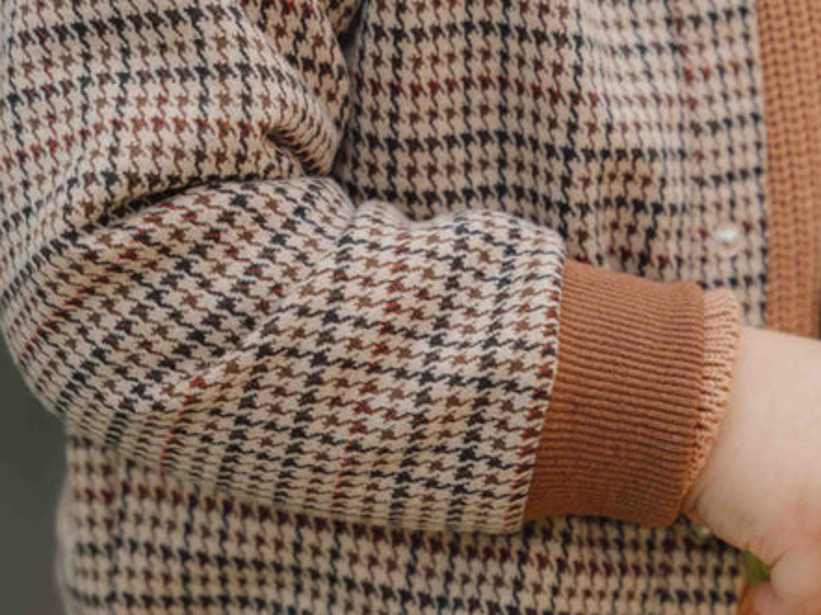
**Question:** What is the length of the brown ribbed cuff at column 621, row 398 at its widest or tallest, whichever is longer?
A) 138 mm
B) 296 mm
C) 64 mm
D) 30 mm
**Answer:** C

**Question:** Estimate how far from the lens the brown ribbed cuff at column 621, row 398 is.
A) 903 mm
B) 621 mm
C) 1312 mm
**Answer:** B

